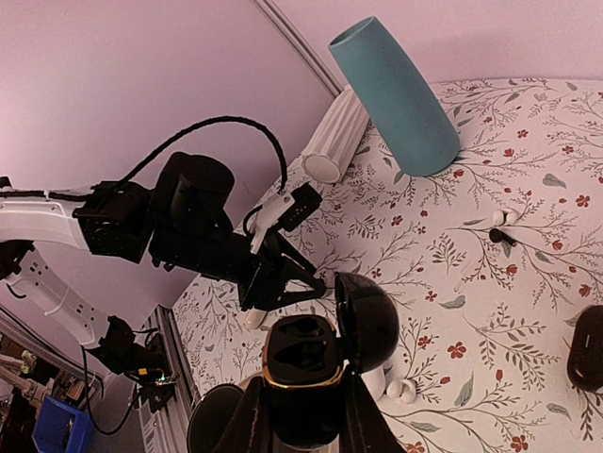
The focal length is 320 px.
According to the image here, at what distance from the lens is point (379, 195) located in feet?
1.532

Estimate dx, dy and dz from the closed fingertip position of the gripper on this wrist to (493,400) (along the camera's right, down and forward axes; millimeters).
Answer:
(153, 90, 109)

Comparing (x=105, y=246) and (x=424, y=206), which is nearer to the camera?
(x=105, y=246)

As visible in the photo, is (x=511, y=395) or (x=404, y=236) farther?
(x=404, y=236)

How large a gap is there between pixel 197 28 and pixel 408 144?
1.880 ft

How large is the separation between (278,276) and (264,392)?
0.267 meters

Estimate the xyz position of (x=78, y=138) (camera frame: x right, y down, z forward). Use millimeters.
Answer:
(-488, -188, 565)

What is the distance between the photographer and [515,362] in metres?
0.209

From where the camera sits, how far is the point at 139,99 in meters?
0.612

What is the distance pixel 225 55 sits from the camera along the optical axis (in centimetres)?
67.8

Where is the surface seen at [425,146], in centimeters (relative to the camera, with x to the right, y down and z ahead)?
(15.5, -9.9, 38.0)

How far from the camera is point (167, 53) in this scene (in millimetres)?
613

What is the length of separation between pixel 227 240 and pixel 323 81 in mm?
630

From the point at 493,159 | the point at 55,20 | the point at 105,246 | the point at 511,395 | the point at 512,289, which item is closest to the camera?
the point at 511,395

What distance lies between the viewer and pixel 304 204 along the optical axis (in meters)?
0.342

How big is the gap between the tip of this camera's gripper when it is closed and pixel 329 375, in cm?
2.4

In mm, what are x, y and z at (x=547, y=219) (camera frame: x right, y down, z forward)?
(249, -6, 261)

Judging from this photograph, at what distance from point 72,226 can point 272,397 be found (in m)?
0.321

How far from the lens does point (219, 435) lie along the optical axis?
10.46 inches

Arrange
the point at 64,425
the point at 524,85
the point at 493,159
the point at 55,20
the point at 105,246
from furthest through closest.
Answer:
1. the point at 64,425
2. the point at 55,20
3. the point at 524,85
4. the point at 493,159
5. the point at 105,246

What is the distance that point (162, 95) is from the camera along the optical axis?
0.635 meters

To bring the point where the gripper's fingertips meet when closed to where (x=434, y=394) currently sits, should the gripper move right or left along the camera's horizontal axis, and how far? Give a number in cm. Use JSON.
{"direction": "right", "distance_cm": 11.5}

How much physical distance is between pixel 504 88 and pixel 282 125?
1.756ft

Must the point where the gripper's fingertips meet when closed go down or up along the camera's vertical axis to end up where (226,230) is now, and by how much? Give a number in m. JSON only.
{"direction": "up", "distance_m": 0.046}

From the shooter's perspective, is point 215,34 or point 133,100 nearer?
point 133,100

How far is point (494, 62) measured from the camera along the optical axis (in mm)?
426

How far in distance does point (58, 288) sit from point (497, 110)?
0.726 meters
